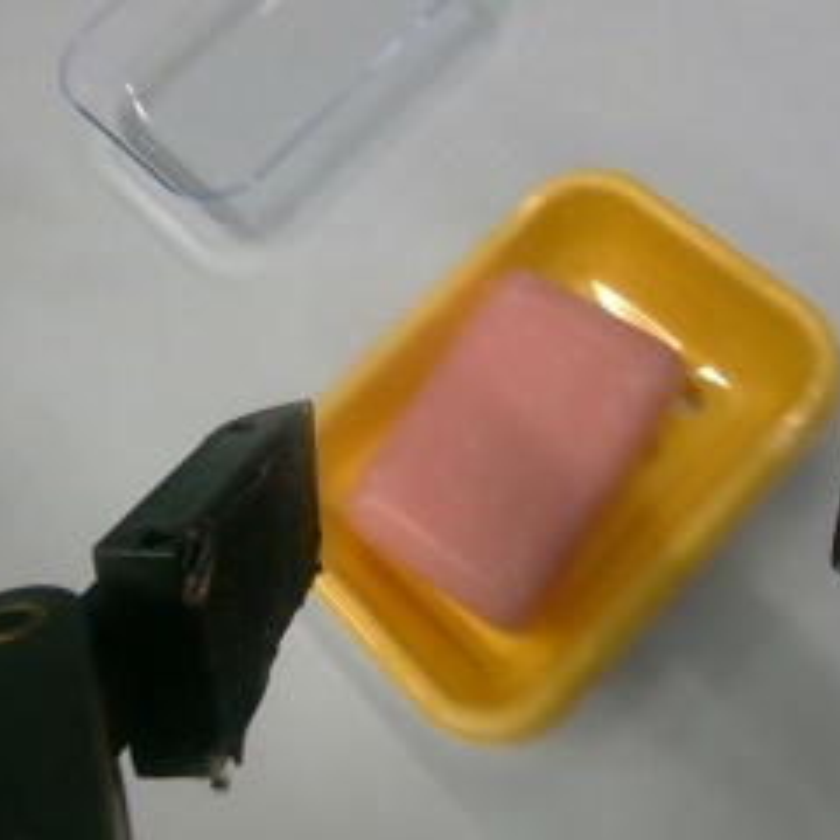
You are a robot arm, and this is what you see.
| the yellow soap dish physical width | 9.2 cm. |
| the yellow soap dish distance from lens | 20.8 cm. |
| the yellow soap dish longest visible dimension | 12.8 cm. |
| width across the pink soap | 5.0 cm. |
